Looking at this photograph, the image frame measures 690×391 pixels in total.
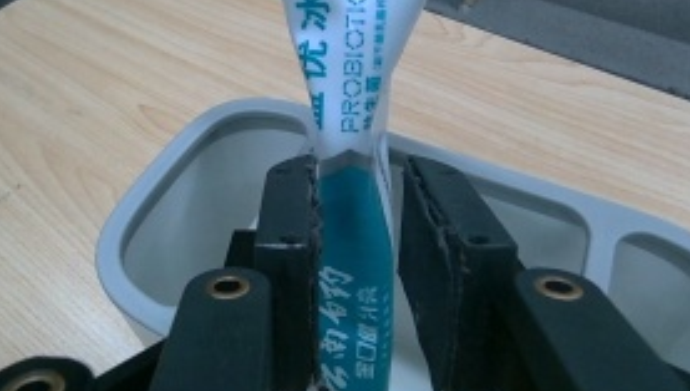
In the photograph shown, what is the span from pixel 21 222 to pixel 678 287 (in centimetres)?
27.4

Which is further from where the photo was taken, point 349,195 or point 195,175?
point 195,175

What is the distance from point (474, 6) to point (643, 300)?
4.585 ft

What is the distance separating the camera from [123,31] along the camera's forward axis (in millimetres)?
359

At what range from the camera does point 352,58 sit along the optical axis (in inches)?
3.40

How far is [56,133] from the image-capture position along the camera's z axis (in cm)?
29.9

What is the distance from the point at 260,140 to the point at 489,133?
183 mm

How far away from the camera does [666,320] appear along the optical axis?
0.473ft

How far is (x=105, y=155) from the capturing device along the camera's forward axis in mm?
290

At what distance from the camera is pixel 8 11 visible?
37.0 centimetres

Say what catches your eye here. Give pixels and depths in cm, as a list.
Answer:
- grey holder cup (160, 205): 15.0 cm

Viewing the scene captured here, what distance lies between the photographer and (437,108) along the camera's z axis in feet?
1.064

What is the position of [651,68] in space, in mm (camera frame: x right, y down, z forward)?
(711, -297, 1285)

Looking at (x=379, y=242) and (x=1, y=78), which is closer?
(x=379, y=242)

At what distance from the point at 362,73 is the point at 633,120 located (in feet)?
0.951

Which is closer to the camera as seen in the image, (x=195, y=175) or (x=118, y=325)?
(x=195, y=175)

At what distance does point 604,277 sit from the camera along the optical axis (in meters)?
0.129

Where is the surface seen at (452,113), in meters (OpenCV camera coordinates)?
(0.063, -0.049, 0.323)
